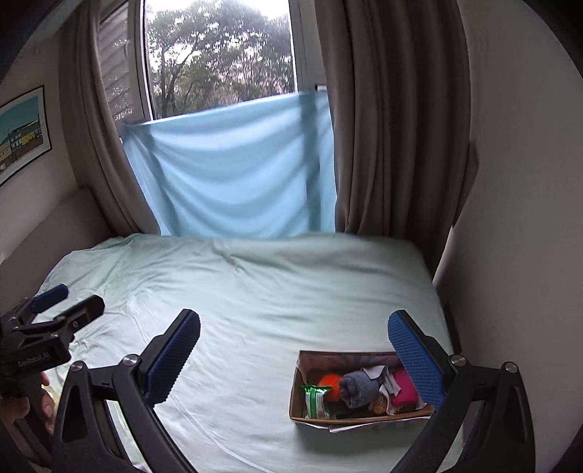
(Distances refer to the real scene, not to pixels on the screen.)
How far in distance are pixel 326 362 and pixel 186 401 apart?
15.49 inches

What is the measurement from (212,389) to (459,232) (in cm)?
101.2

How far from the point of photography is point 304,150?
94.1 cm

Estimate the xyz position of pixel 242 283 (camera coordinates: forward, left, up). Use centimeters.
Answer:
(78.3, 17.7, -13.1)

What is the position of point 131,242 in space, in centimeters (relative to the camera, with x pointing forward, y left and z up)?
(103.5, 91.0, 2.5)

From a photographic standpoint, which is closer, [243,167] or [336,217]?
[336,217]

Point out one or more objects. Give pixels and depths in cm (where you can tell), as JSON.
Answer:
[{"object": "pale green bed sheet", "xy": [255, 291], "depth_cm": 74.6}, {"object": "cardboard box", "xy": [304, 368], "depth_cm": 46.8}, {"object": "pink pouch", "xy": [403, 391], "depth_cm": 37.1}, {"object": "green packet", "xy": [316, 400], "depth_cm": 39.3}, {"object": "rolled grey sock", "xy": [357, 390], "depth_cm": 38.1}, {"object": "wall", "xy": [510, 218]}]

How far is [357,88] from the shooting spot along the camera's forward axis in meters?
0.570

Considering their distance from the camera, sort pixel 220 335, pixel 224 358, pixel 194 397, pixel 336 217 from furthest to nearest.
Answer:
pixel 336 217, pixel 220 335, pixel 224 358, pixel 194 397

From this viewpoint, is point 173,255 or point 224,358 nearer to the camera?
point 224,358

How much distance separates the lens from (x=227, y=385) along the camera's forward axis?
49.0 cm

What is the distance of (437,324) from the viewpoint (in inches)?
21.29

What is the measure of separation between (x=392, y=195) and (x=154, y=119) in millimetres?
1374

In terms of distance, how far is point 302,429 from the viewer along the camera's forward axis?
1.261 ft

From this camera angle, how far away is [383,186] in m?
0.779

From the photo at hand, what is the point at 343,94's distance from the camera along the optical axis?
60.2 centimetres

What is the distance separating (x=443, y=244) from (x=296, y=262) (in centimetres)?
64.1

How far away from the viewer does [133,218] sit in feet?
3.606
